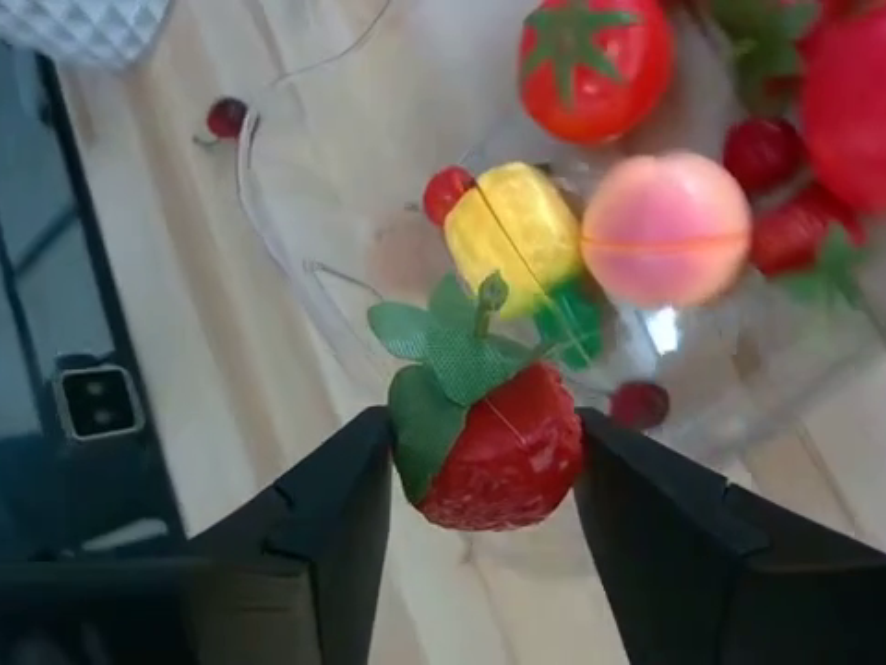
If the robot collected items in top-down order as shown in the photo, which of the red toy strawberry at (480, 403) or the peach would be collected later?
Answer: the red toy strawberry
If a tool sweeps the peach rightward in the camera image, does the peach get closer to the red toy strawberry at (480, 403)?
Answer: no
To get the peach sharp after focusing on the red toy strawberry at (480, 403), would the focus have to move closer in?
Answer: no
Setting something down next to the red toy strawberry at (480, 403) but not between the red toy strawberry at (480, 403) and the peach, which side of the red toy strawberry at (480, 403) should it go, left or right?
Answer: left
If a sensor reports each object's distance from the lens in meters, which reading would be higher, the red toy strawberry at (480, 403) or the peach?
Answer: the peach
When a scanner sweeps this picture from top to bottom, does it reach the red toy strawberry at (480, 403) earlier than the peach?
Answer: no
